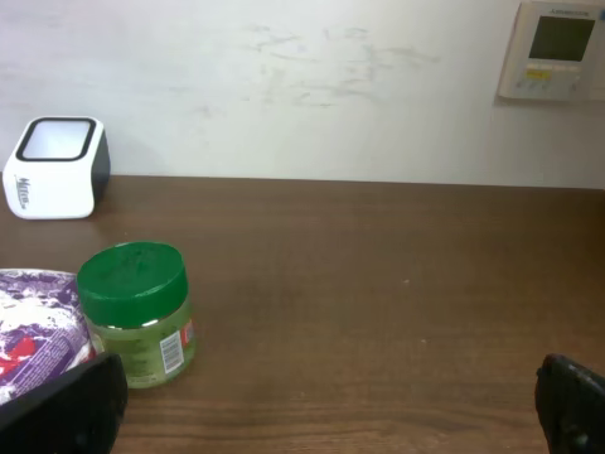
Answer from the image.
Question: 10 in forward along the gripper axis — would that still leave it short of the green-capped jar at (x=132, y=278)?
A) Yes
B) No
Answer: B)

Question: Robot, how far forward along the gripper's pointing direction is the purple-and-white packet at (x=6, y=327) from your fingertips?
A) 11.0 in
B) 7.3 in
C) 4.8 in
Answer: C)

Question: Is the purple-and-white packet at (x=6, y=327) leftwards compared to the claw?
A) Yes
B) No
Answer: A)

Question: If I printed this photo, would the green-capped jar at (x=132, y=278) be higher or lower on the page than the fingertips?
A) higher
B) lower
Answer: A)

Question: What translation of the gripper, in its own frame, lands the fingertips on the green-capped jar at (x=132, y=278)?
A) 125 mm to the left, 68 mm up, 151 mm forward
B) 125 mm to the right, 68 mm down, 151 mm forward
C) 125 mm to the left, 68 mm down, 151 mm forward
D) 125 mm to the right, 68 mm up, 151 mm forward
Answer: C)

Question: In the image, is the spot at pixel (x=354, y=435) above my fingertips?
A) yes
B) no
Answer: B)

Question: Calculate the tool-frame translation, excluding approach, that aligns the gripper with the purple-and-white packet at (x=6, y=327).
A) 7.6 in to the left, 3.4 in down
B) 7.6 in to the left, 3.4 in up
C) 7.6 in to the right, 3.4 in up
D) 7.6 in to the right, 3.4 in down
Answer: A)

